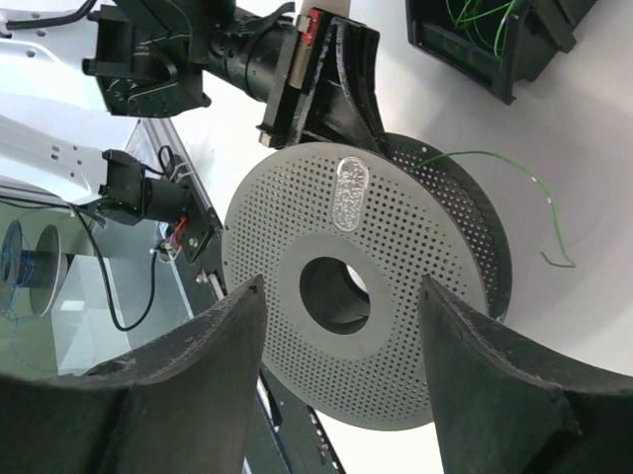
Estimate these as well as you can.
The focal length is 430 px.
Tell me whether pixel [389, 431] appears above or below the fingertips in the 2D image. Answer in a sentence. Pixel [389, 431] appears below the fingertips in the 2D image.
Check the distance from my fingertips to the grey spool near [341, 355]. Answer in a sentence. The grey spool near [341, 355] is 149 millimeters away.
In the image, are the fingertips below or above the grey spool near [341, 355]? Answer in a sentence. In the image, the fingertips are above the grey spool near [341, 355].
